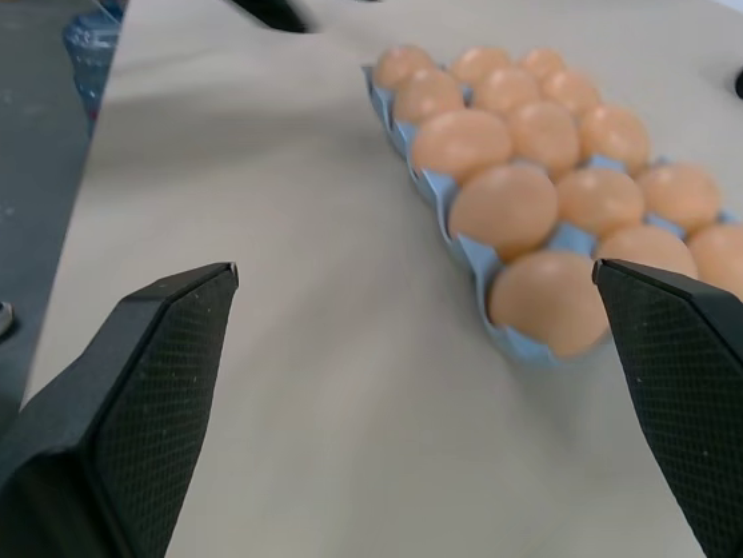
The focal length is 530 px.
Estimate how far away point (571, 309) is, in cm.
17.7
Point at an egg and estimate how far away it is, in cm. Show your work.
Location: (546, 297)
Endpoints: (532, 338), (577, 254)
Size in the image = √((577 − 532)² + (338 − 254)²) = 95 px
True size ≈ 3.4 cm
Distance from the camera = focal length × true size / size in the image = 530 × 3.4 / 95 = 19.0 cm
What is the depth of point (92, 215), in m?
0.245
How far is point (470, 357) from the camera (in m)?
0.210
